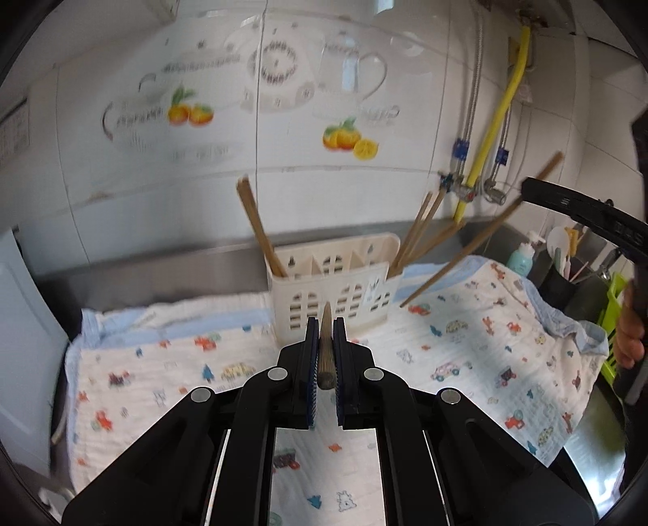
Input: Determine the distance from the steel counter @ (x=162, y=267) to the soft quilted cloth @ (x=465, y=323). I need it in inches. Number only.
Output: 21.5
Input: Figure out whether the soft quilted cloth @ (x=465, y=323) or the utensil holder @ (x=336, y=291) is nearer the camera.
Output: utensil holder
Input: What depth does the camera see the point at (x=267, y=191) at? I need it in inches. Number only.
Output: 14.4
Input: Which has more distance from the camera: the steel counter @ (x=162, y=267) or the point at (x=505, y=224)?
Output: point at (x=505, y=224)
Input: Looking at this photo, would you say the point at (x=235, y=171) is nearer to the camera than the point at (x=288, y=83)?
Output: No
